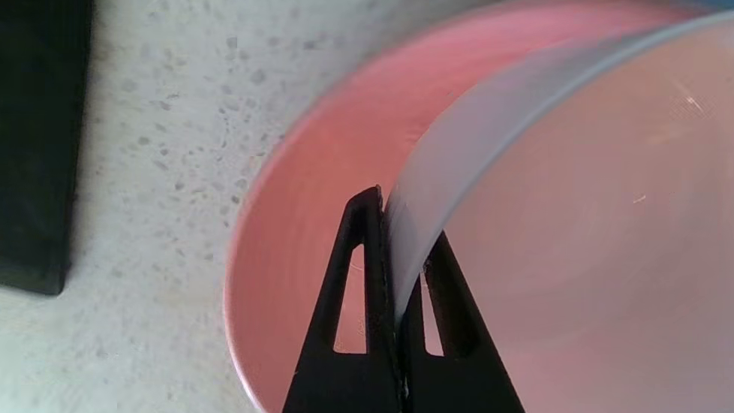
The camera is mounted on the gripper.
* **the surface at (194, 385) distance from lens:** 8.1 inches.
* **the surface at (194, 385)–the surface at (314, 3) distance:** 6.4 inches.
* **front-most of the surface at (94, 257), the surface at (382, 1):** The surface at (382, 1).
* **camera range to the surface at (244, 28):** 6.0 inches.
